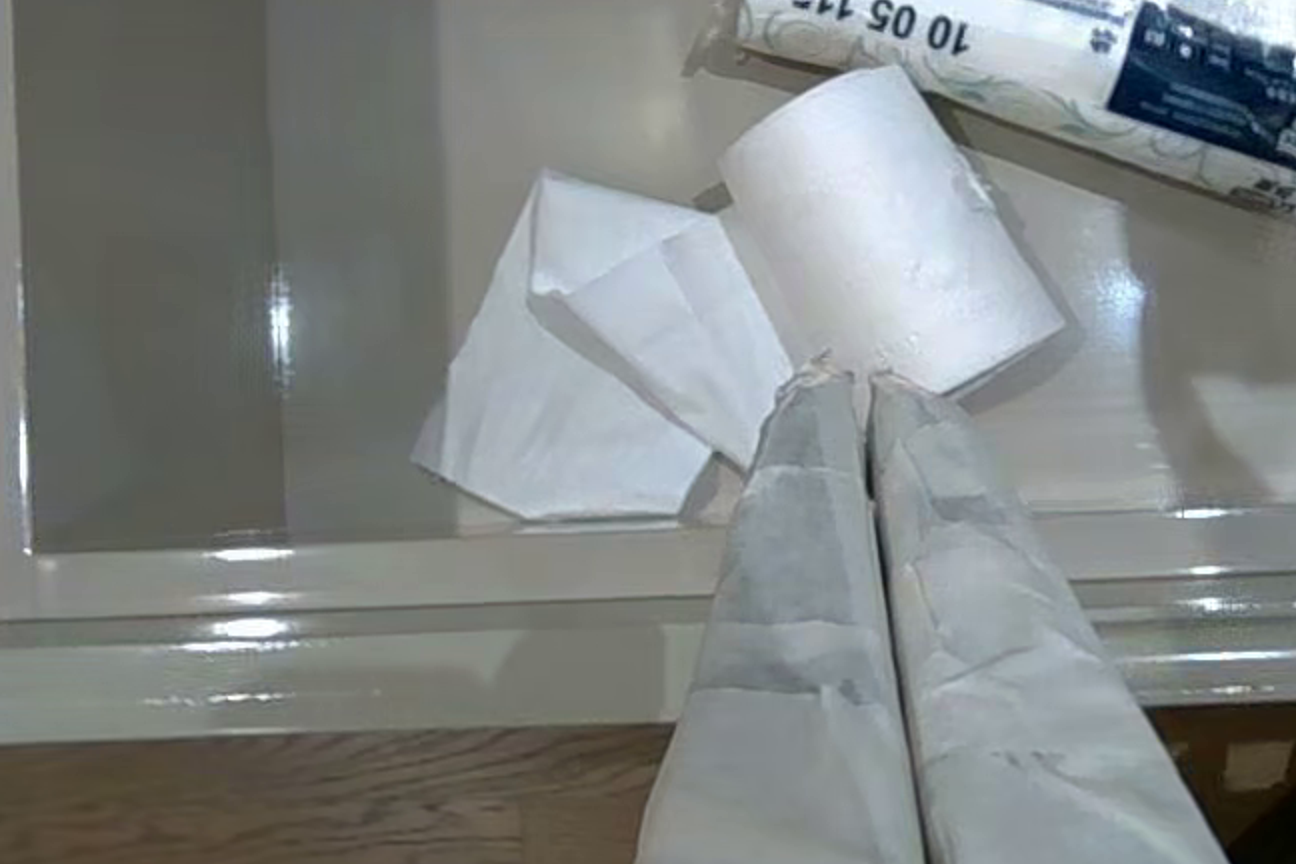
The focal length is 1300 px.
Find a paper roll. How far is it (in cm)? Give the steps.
Pixel: (905, 287)
Opposite edges: (790, 104), (958, 388)
Apparent size = sqrt((958 - 790)^2 + (388 - 104)^2) = 330 px
True size: about 10.0 cm
Depth = focal length * true size / apparent size = 1300 * 10.0 / 330 = 39.4 cm
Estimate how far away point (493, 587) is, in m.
0.293
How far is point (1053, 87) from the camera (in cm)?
39.9
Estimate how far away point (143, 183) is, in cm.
35.5
